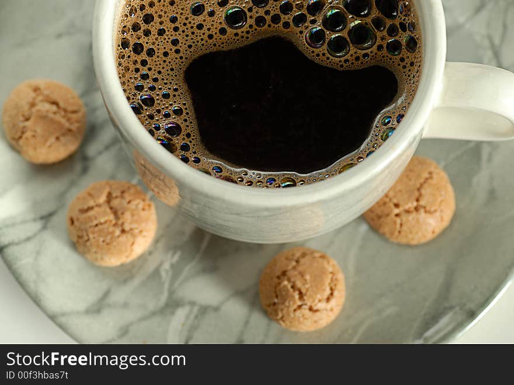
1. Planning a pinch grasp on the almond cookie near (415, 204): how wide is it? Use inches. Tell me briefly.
The width of the almond cookie near (415, 204) is 1.0in.
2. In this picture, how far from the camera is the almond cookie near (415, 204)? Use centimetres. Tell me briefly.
Relative to the camera, the almond cookie near (415, 204) sits at a depth of 27.8cm.
